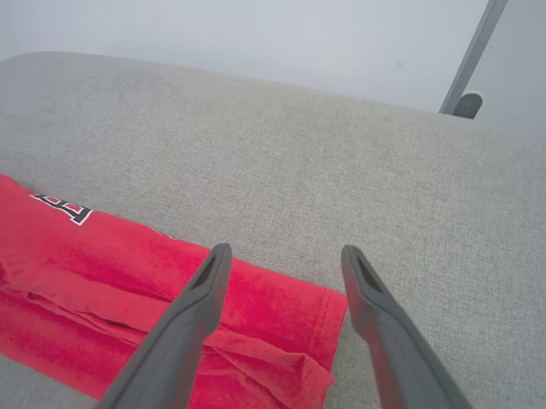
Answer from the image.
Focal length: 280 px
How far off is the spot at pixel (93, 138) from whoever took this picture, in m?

0.334 m

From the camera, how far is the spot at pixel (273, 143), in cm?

30.7 cm

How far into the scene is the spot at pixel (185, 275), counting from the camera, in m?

0.210 m

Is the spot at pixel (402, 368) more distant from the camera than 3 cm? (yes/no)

yes

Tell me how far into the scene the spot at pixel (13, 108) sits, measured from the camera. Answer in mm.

398 mm

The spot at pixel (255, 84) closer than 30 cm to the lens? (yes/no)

no

